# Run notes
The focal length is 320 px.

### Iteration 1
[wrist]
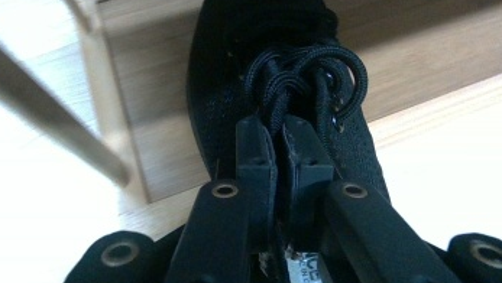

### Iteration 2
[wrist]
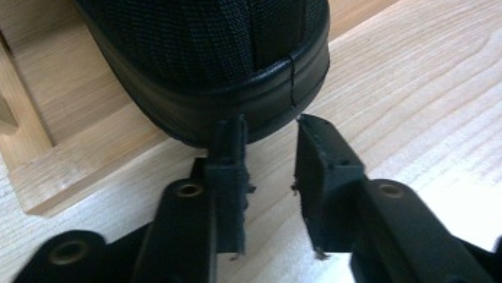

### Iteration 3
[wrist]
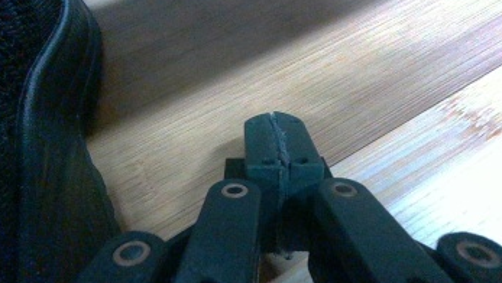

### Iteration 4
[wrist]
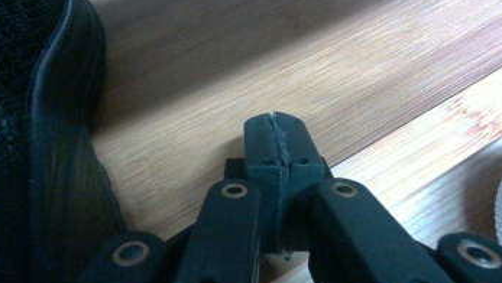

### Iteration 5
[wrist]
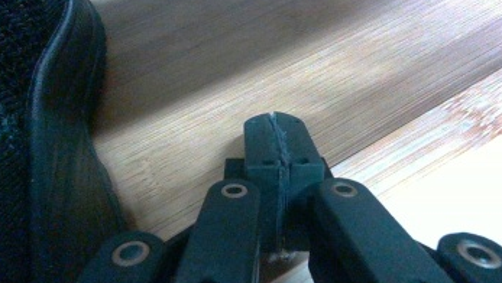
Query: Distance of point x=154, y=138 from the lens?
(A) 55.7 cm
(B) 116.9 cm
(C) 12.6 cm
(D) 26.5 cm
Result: C
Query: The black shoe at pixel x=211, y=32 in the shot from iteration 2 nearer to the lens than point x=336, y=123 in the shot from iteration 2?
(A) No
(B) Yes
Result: B
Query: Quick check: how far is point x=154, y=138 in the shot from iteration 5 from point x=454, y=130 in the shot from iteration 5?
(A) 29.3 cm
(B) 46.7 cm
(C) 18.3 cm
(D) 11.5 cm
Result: D
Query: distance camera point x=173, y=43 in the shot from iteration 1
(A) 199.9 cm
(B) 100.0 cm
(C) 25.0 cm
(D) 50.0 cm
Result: C
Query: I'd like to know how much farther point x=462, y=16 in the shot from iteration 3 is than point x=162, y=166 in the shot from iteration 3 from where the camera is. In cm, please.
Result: 2.4 cm
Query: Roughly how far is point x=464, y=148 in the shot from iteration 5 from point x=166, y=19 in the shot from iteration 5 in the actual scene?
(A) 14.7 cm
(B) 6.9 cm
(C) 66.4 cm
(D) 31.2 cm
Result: A
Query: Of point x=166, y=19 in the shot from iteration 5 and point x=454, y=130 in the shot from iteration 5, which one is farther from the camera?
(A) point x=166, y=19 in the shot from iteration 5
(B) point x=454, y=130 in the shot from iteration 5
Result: A
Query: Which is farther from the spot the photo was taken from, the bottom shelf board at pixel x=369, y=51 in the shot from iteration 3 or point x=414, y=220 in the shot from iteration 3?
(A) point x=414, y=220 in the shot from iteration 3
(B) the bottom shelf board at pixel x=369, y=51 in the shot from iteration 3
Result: B
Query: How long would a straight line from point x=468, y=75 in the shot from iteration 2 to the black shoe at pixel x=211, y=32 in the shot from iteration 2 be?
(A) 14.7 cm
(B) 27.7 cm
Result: A
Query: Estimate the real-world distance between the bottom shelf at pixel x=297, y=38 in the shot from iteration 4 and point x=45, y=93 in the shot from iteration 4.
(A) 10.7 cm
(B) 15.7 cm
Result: A
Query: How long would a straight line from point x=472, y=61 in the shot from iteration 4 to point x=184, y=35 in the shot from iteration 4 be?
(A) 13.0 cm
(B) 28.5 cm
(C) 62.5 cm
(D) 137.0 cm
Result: A
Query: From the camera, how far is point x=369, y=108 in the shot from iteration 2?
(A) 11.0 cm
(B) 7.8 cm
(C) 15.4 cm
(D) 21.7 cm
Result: C
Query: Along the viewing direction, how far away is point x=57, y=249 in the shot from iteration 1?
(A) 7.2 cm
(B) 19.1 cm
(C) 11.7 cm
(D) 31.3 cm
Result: B
